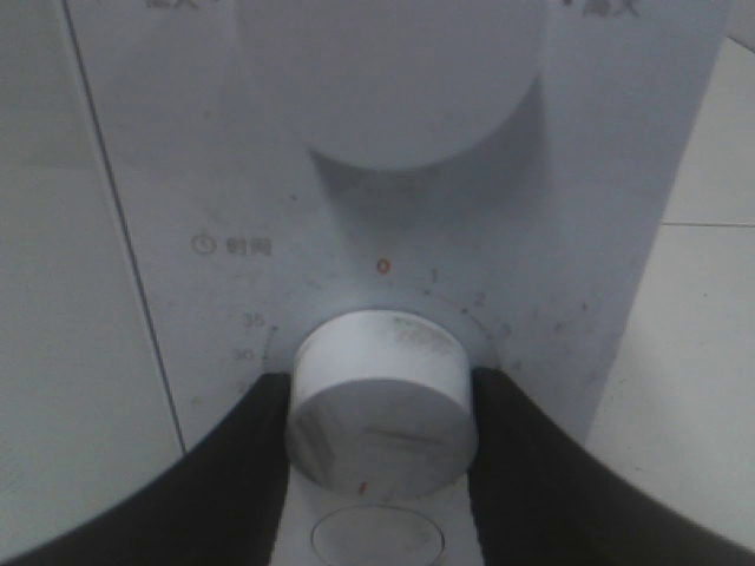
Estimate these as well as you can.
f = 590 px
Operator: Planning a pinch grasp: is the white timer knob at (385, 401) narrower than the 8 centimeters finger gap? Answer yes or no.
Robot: Yes
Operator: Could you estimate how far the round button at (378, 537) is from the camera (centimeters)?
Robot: 15.5 centimeters
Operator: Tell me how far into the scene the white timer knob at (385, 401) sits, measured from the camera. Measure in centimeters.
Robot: 10.2 centimeters
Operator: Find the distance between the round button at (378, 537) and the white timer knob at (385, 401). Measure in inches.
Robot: 2.8 inches
